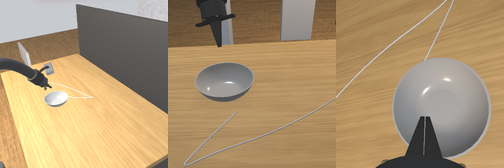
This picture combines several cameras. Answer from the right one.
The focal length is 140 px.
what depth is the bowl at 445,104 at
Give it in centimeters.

Approx. 25.0 cm.

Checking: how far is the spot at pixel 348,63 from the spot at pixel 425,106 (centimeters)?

Approx. 22.7 cm.

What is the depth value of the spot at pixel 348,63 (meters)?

Approx. 0.354 m.

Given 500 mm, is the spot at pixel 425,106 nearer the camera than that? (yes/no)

Yes.

